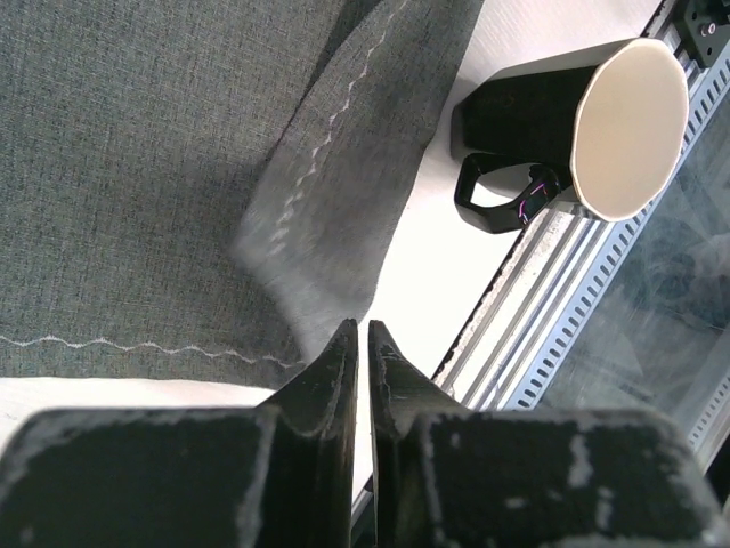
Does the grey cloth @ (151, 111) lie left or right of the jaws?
I'd say left.
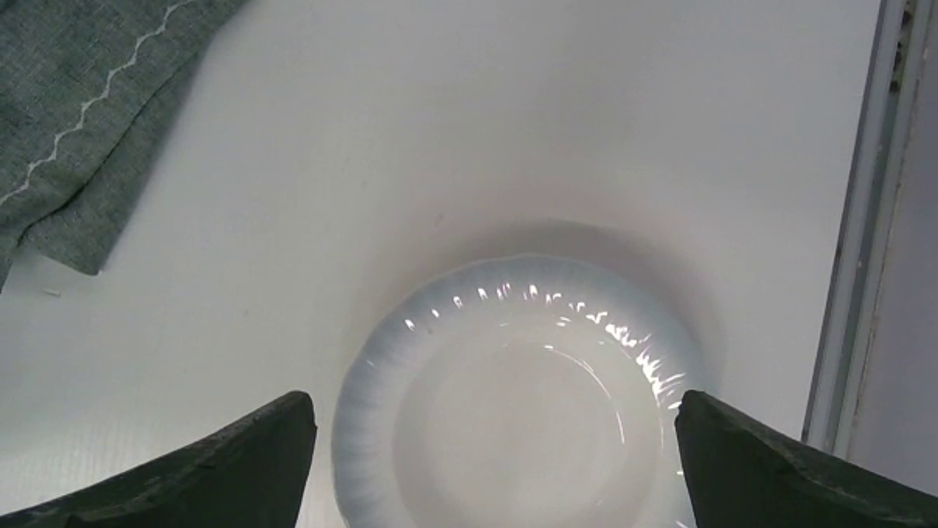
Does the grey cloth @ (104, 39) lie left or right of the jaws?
I'd say left.
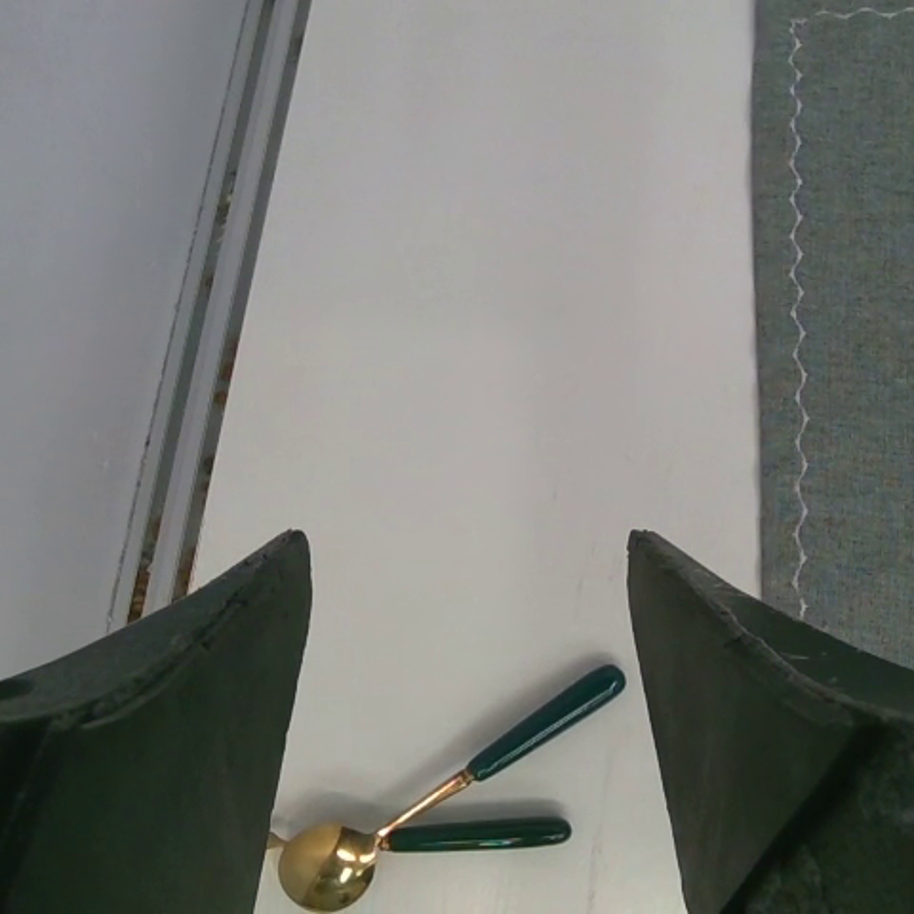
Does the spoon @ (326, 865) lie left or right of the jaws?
I'd say left.
